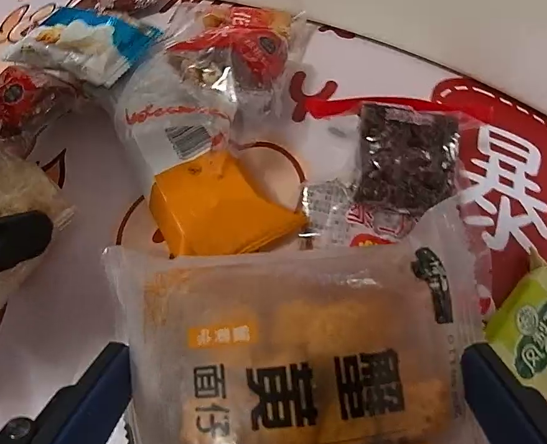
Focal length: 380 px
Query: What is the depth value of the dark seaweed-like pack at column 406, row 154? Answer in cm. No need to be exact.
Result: 13 centimetres
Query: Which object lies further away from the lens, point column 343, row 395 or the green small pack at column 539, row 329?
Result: the green small pack at column 539, row 329
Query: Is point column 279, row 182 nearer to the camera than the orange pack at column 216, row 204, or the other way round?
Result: the orange pack at column 216, row 204
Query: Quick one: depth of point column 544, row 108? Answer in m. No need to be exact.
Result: 0.16 metres
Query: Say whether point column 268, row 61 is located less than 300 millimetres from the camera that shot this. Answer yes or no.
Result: yes
